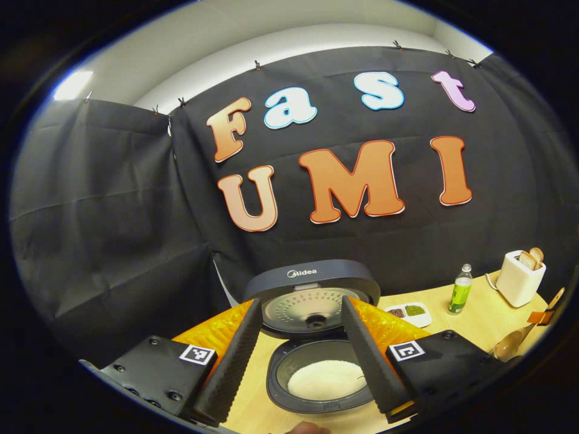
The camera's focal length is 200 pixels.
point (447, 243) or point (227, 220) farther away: point (227, 220)
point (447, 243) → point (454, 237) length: 4.1 cm
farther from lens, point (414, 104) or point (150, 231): point (150, 231)
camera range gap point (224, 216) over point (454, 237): 48.6 cm
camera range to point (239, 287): 113.9 cm
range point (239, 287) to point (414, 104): 142.5 cm
